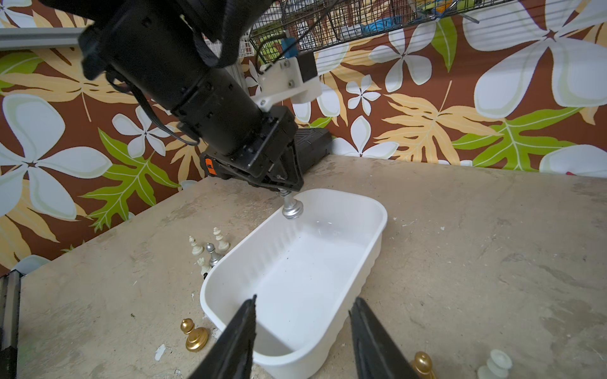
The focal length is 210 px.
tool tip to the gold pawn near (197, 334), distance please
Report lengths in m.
Estimated at 0.235 m.

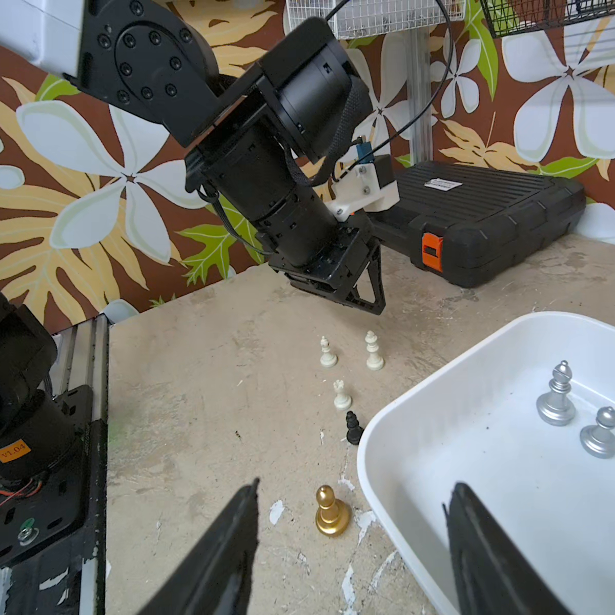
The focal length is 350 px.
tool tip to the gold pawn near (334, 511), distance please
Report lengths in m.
Estimated at 0.186 m.

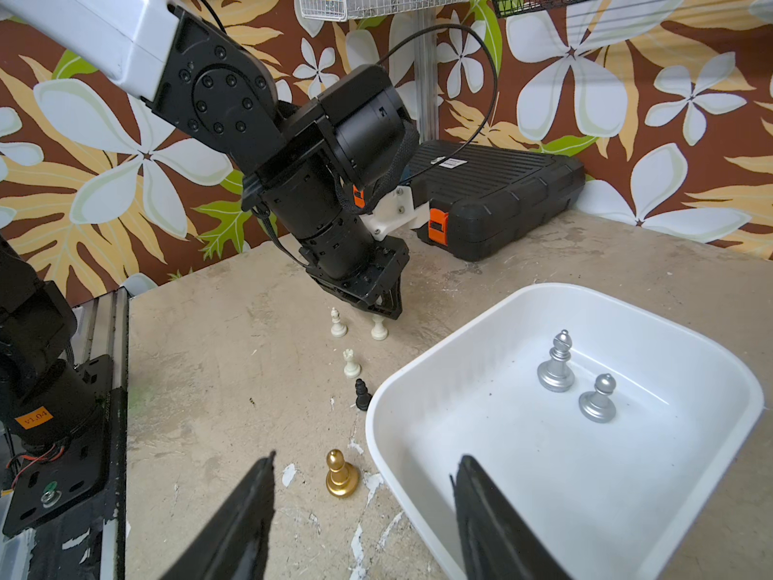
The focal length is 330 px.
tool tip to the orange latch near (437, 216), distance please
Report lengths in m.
Estimated at 0.435 m.

